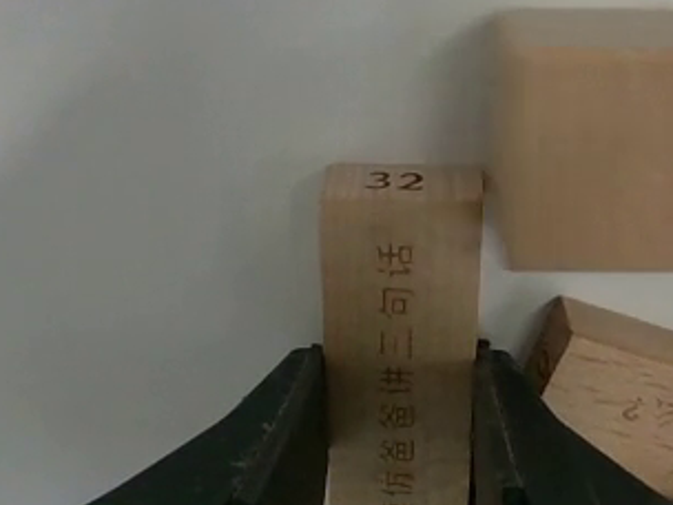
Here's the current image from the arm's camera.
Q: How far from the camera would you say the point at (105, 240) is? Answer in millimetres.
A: 147 mm
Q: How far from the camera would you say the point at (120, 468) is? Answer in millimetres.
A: 167 mm
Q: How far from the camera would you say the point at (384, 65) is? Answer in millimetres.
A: 130 mm
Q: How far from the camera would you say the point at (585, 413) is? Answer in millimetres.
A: 137 mm
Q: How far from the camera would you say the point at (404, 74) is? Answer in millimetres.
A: 130 mm
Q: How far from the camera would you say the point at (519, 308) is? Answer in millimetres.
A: 145 mm
